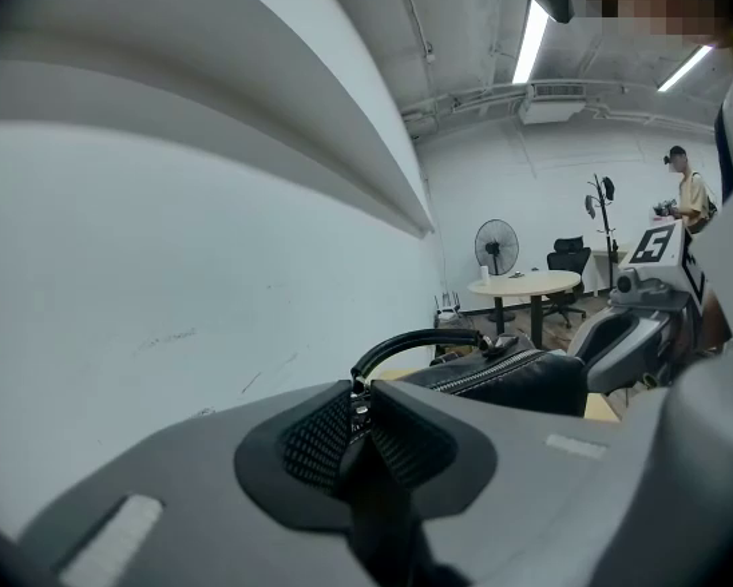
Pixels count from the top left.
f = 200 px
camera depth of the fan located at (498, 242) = 2.429 metres
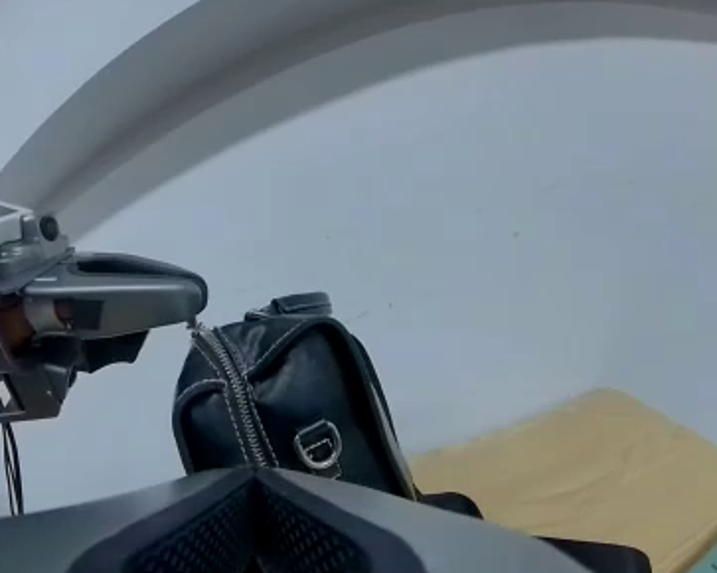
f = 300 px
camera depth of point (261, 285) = 0.463 metres
